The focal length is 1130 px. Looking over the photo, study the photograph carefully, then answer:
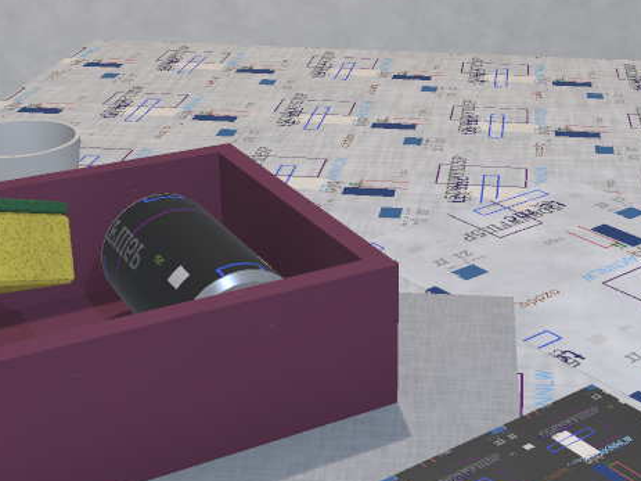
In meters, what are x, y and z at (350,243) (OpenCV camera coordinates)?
(0.015, 0.001, 0.547)

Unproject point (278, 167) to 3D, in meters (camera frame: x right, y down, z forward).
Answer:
(-0.032, -0.057, 0.874)

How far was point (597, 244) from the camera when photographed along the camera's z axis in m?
0.728

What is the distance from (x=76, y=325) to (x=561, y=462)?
284mm

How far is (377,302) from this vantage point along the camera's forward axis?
0.527 metres

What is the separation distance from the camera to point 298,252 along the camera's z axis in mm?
596

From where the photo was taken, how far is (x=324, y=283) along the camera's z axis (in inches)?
20.03

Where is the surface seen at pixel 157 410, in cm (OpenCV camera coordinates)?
(-7.0, 7.3, 49.2)

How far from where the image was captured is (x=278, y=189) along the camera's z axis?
0.615m

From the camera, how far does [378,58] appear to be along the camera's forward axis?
1172 mm

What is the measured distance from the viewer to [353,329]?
526 mm

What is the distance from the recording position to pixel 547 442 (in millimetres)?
495

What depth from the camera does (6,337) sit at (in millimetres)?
620
